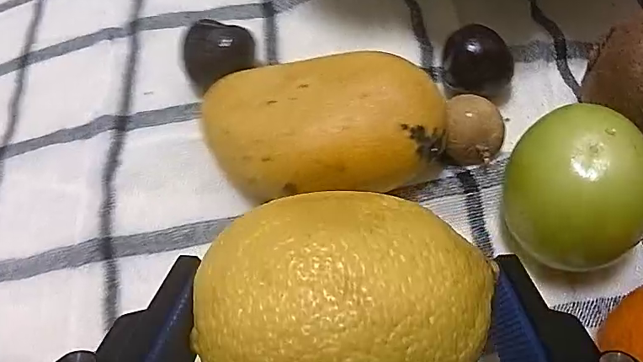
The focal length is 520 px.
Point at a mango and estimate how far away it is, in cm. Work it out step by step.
Location: (344, 119)
Opposite edges: (204, 134), (445, 116)
Apparent size = sqrt((445 - 204)^2 + (134 - 116)^2) = 242 px
Actual size: about 7.4 cm
Depth = focal length * actual size / apparent size = 520 * 7.4 / 242 = 15.9 cm
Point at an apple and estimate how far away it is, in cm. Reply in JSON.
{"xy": [583, 180], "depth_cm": 12.3}
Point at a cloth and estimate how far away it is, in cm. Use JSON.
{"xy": [59, 176], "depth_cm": 17.7}
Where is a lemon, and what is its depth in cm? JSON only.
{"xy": [340, 313], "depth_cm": 8.3}
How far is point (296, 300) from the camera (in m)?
0.085
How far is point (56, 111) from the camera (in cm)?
19.5
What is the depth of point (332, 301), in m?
0.084
